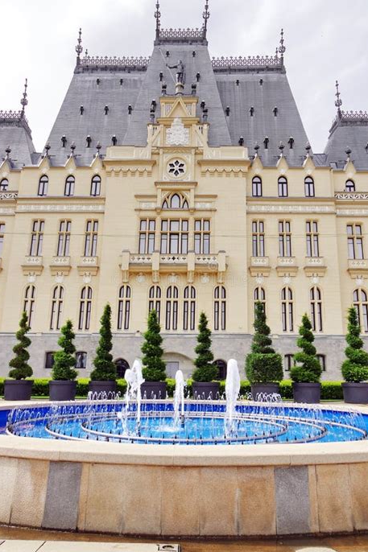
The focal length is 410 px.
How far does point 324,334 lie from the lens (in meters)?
36.3

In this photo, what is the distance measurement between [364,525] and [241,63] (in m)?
53.8

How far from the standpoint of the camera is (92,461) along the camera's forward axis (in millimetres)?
5770

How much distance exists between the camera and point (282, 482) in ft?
18.8

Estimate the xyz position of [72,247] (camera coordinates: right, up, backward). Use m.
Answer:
(-10.69, 2.73, -39.06)

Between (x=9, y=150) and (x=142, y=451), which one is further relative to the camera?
(x=9, y=150)

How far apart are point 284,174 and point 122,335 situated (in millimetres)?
22070

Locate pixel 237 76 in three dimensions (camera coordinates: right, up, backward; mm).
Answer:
(6416, 24067, -49254)

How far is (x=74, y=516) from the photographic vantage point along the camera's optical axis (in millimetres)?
5583

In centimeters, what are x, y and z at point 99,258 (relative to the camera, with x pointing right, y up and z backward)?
(-798, 164, -3861)

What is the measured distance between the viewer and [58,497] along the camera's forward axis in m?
5.67

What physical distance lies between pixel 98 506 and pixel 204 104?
141ft

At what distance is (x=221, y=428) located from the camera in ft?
46.1

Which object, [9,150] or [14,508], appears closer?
[14,508]

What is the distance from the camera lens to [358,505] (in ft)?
19.0

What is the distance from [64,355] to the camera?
24.1 m

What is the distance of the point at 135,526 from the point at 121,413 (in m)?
11.1

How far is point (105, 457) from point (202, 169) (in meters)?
36.0

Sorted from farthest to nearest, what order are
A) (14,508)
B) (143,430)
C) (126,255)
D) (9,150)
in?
(9,150), (126,255), (143,430), (14,508)

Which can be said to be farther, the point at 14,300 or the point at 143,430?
the point at 14,300

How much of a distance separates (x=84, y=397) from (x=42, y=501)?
21238 mm

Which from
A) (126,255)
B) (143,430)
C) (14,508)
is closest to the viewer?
(14,508)

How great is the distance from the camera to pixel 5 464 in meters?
5.94
